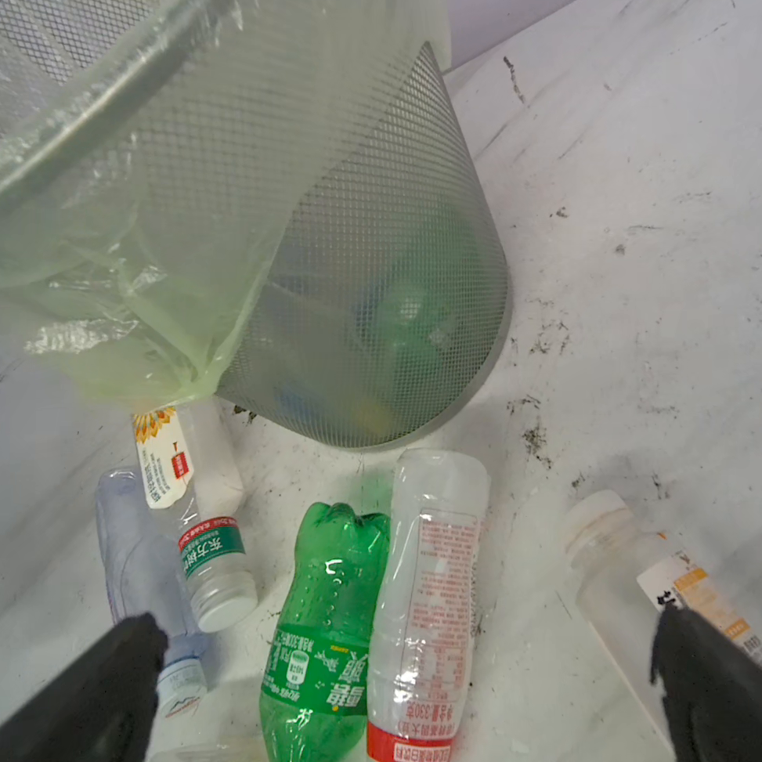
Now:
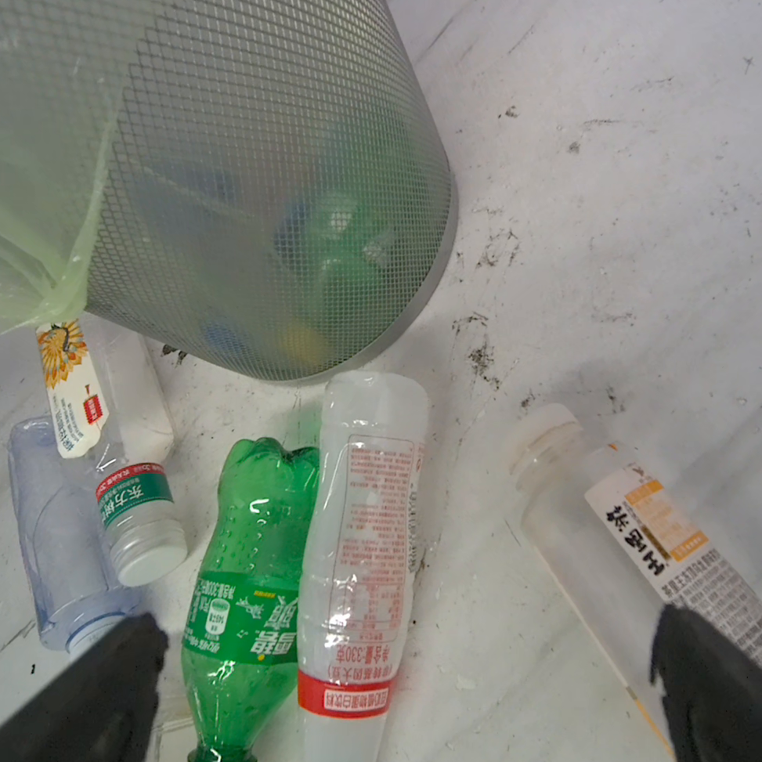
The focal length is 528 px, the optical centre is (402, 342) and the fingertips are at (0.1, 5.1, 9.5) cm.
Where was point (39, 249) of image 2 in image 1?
[192, 350]
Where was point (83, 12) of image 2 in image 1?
[264, 192]
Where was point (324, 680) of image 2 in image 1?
[394, 733]
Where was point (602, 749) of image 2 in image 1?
out of view
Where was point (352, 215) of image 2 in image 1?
[421, 305]
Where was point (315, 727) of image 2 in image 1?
out of view
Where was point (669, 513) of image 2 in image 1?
[713, 600]
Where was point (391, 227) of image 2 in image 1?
[454, 315]
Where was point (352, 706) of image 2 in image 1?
[419, 760]
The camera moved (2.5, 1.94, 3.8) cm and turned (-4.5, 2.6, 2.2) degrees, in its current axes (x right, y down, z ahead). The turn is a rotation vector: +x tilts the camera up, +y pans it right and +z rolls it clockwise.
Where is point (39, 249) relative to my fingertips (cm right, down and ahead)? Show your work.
Match in image 1: (192, 350)
Lens distortion: small
With the camera's turn undone = (192, 350) rotated by (4.5, -2.6, -2.2) degrees = (163, 317)
Disparity in x = 163 − 39 = 124 px
Pixels from centre = 163 − 402 = -239 px
Depth = (focal length × move right − pixels from centre × move ahead) ÷ disparity = (528 × 2.5 − (-239) × 3.8) ÷ 124 = (1320 − (-908.2)) ÷ 124 = 2228.2 ÷ 124 = 18.0 cm
Right of the camera ≈ -12.4 cm
Down from the camera ≈ -2.9 cm
Offset = (right, down, depth) − fingertips = (-12.4, -2.9, 18.0) − (0.1, 5.1, 9.5) = (-12.5, -8.0, 8.5) cm
Between the fingers? no
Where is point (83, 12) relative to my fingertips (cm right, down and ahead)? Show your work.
Match in image 1: (264, 192)
Lens distortion: small
With the camera's turn undone = (264, 192) rotated by (4.5, -2.6, -2.2) degrees = (227, 150)
Disparity in x = 227 − 83 = 144 px
Pixels from centre = 227 − 402 = -175 px
Depth = (focal length × move right − pixels from centre × move ahead) ÷ disparity = (528 × 2.5 − (-175) × 3.8) ÷ 144 = (1320 − (-665)) ÷ 144 = 1985 ÷ 144 = 13.8 cm
Right of the camera ≈ -8.4 cm
Down from the camera ≈ -8.0 cm
Offset = (right, down, depth) − fingertips = (-8.4, -8.0, 13.8) − (0.1, 5.1, 9.5) = (-8.5, -13.1, 4.3) cm
Between the fingers? no
